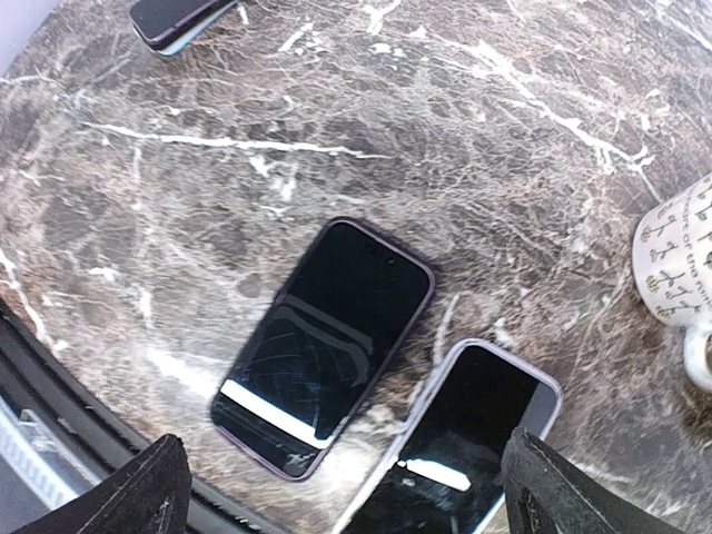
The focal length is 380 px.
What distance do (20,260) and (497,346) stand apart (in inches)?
15.30

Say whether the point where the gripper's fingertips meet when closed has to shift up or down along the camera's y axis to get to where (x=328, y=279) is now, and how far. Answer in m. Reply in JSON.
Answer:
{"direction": "up", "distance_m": 0.045}

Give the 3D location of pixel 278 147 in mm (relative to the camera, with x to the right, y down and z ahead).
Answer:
(-46, -82, 248)

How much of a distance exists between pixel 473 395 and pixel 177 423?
0.601 feet

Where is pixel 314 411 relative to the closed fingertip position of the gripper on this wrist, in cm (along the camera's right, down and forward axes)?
(-1.8, 2.7, 10.8)

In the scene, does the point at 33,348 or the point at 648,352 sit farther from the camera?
the point at 33,348

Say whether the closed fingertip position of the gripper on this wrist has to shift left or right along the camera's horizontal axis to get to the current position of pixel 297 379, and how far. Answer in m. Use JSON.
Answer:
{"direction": "left", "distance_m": 0.027}

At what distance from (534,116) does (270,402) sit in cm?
25.8

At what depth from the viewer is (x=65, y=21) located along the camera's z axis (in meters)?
0.325

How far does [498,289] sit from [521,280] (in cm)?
1.6

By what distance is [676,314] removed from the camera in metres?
0.171

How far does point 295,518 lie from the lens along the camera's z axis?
0.653ft

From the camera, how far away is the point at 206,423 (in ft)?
0.709

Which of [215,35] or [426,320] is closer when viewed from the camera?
[426,320]

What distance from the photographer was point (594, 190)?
0.726 feet

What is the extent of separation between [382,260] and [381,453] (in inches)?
4.42

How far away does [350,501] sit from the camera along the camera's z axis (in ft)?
0.653

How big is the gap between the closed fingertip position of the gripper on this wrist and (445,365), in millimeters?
118

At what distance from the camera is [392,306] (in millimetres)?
208

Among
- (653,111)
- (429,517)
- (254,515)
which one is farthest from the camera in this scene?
(653,111)

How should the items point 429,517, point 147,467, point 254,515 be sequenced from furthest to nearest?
point 254,515
point 429,517
point 147,467

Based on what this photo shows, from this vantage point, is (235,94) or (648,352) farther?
(235,94)

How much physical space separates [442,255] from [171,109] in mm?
234

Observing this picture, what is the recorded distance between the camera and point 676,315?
0.564ft

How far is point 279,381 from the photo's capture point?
0.677ft

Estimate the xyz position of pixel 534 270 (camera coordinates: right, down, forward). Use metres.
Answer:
(0.116, 0.002, 0.216)

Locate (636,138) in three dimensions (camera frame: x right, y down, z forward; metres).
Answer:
(0.227, -0.101, 0.226)
